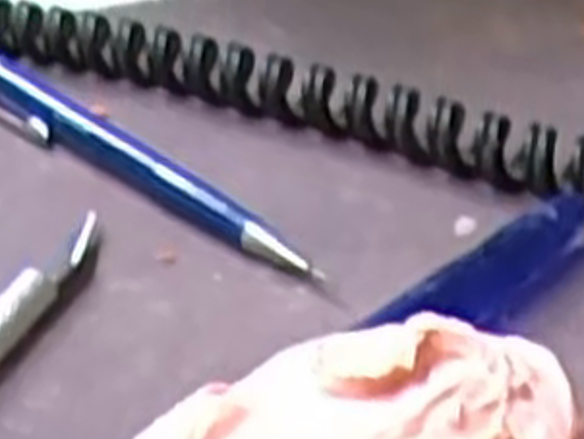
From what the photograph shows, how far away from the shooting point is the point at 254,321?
26.7 cm

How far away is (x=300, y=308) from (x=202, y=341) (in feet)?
0.064

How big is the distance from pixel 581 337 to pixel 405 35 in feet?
0.359

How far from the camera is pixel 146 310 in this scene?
270 mm

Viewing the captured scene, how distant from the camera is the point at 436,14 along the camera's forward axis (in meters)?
0.346

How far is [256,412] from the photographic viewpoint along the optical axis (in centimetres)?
19.8

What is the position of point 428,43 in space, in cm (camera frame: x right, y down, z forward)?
(3.1, -4.0, 33.8)

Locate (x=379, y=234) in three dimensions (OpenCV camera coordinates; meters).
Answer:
(0.017, 0.003, 0.286)

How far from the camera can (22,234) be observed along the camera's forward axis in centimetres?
29.3

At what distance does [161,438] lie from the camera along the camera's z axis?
202mm

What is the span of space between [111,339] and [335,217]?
54 mm

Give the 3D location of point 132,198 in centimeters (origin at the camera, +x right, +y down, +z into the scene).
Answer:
(-3.3, -0.4, 30.1)

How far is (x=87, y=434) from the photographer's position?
0.244 meters

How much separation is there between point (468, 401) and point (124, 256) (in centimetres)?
10.5

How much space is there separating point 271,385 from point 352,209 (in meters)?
0.093

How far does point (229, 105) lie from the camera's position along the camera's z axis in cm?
32.5

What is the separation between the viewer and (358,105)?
0.308 m
